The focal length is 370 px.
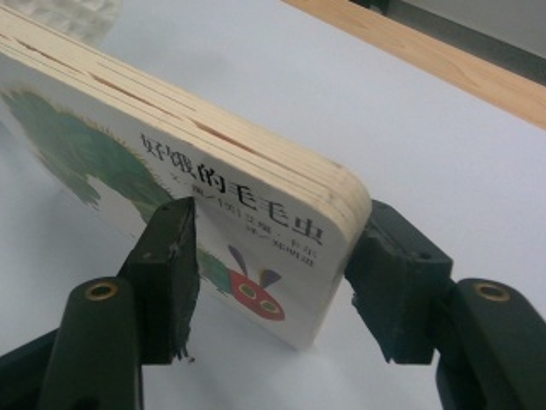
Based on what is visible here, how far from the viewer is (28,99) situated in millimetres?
118

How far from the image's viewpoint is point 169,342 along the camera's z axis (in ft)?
0.23

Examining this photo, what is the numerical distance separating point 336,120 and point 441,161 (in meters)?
0.08

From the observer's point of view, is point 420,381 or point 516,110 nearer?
point 420,381

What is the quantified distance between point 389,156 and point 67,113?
21.5 centimetres

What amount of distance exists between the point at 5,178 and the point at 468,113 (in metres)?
0.34

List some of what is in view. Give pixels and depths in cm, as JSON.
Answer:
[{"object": "book", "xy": [159, 154], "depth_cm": 8.6}]

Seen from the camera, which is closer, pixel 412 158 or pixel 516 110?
pixel 412 158

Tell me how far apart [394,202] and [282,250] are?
0.17 meters

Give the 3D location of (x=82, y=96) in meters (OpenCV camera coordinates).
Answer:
(-0.046, -0.026, 0.086)

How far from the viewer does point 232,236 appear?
0.10 meters

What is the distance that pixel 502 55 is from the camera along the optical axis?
1.59 m

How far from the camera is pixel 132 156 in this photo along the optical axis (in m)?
0.10

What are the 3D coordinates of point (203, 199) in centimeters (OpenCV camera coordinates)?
(-1.7, -0.1, 9.1)

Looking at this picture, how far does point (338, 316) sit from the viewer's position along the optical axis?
190 millimetres

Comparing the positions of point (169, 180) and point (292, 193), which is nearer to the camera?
point (292, 193)

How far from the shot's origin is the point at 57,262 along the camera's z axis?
196mm

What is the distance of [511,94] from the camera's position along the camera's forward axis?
1.160ft
